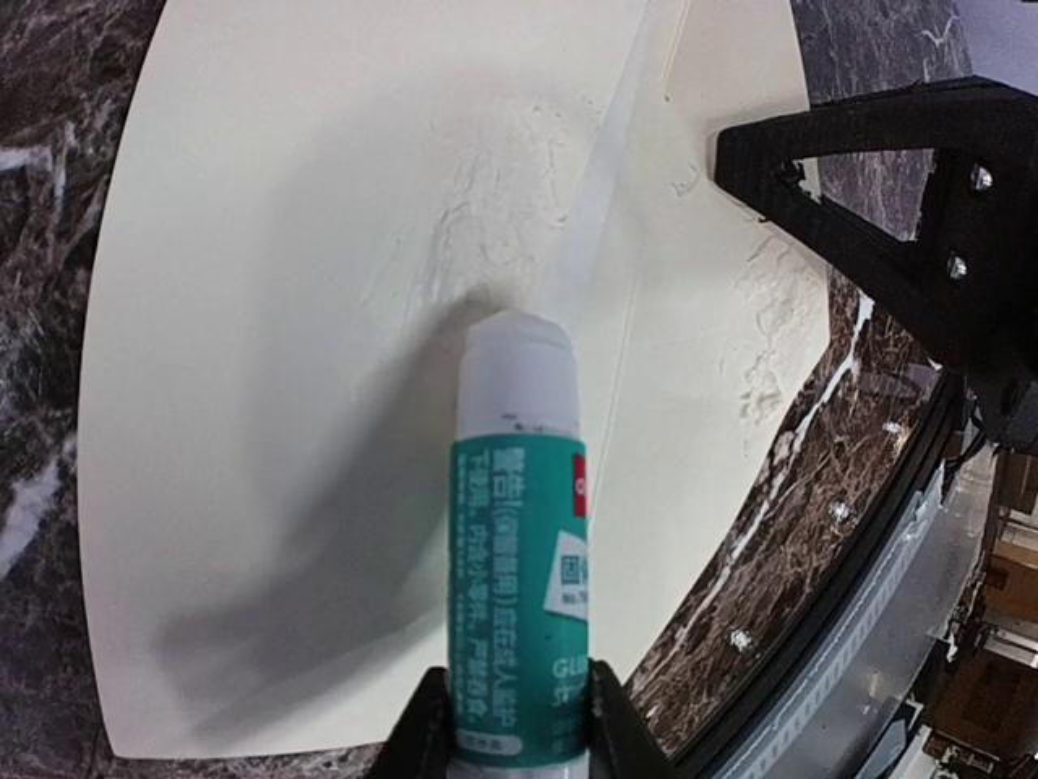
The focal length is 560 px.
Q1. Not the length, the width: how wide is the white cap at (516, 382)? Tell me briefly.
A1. Probably around 0.8 inches.

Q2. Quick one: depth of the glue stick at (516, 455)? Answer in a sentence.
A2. It's 3.3 inches away.

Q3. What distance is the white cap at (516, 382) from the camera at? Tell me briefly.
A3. About 3.5 inches.

